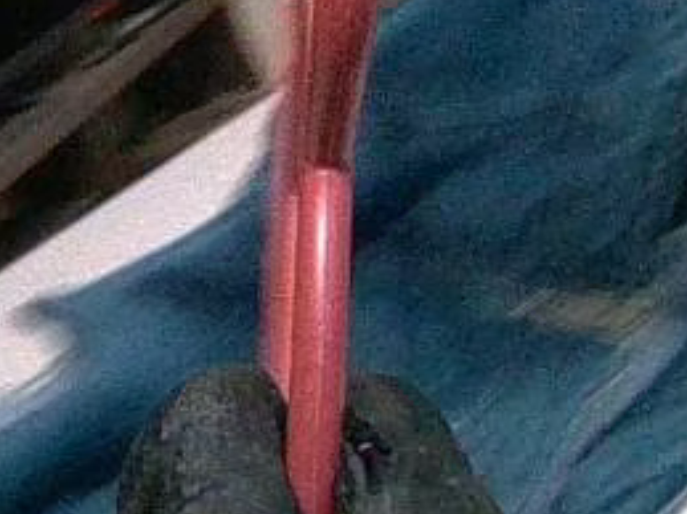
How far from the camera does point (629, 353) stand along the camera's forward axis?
1.113 ft

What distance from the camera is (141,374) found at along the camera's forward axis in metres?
0.356

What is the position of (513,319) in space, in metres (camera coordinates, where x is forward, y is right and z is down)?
(0.365, 0.055, 0.021)

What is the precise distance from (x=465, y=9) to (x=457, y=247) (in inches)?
3.03

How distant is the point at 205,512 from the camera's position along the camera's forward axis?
68mm

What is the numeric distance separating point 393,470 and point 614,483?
0.760ft

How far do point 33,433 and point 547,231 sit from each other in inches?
7.11

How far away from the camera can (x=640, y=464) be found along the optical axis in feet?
0.965

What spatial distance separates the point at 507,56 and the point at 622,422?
0.122 meters

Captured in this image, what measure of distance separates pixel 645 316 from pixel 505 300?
1.73 inches

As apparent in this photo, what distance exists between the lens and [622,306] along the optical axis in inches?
14.01

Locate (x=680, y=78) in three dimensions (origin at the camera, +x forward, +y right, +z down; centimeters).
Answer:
(32.9, 9.4, -5.0)

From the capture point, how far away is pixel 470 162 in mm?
368

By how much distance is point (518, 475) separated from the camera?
292 millimetres

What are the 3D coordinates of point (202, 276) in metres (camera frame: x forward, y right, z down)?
(0.376, -0.049, 0.007)

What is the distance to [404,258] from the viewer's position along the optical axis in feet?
1.243

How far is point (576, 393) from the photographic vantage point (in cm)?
32.6

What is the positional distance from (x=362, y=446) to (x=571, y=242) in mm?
294
